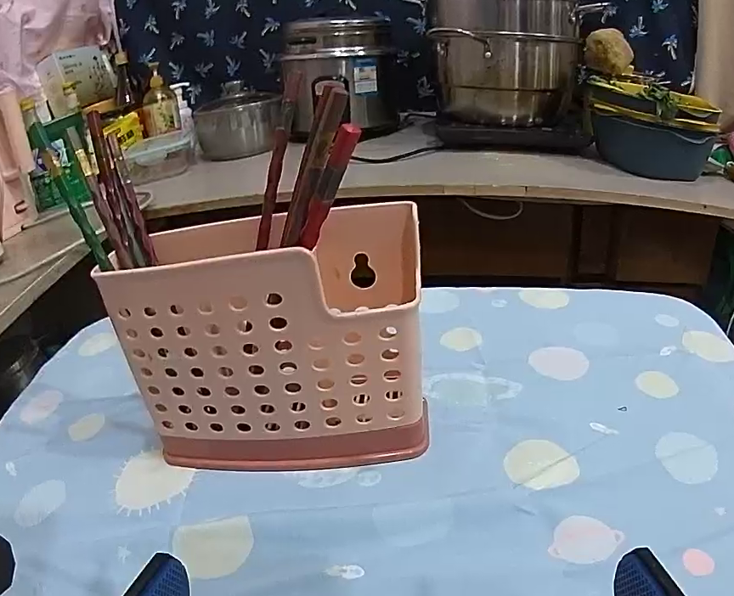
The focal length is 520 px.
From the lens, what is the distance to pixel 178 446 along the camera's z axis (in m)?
0.332

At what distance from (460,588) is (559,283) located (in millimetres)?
762

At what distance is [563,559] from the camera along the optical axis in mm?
236

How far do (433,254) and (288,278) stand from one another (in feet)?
2.089

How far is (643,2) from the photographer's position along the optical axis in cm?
95.4

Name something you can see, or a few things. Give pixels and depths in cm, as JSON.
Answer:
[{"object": "pink utensil holder", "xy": [263, 369], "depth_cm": 29.1}]

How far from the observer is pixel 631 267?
85.2 centimetres

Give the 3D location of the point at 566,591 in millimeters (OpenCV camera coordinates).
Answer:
(100, 143, 220)

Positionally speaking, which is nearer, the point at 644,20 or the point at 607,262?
the point at 607,262

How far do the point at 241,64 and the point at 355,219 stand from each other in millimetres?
1153

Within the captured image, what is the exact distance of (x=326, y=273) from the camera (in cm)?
33.1

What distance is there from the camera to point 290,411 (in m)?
0.305

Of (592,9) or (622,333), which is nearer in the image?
(622,333)

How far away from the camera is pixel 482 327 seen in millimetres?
446

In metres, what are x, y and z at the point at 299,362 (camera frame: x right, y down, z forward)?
(-0.037, 0.035, 0.288)

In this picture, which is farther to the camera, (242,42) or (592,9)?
(242,42)

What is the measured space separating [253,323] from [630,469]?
241 millimetres

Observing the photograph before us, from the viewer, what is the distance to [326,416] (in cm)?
30.6
